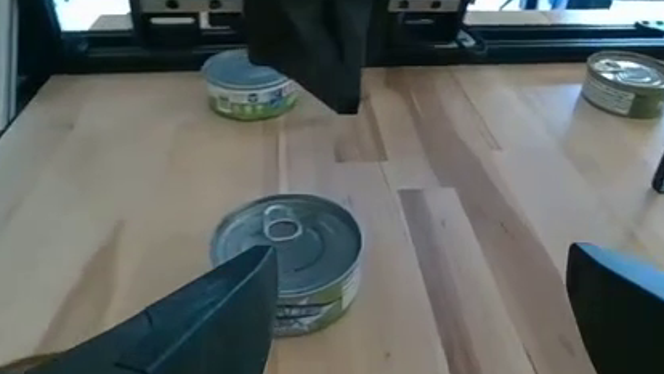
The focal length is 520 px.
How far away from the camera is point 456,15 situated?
29.8 cm

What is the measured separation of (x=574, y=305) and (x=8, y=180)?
1.370ft

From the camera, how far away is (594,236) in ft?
1.13

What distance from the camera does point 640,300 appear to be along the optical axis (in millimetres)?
77

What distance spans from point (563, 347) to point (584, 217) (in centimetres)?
12.2

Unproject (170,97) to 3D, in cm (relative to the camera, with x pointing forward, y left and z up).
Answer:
(51.0, 15.2, 8.6)

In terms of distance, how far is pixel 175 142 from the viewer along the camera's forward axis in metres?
0.45

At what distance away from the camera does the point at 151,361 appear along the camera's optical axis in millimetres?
63

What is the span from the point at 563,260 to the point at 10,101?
18.54 inches

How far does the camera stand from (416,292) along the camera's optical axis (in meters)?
0.31

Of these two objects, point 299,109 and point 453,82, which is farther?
point 453,82

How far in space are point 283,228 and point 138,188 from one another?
5.64 inches

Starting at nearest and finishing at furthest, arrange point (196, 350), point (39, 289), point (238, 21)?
1. point (196, 350)
2. point (238, 21)
3. point (39, 289)

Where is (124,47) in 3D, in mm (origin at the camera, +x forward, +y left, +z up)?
(570, 219, 149)

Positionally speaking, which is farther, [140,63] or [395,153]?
[140,63]

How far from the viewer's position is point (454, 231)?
35.3cm

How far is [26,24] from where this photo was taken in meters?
0.51
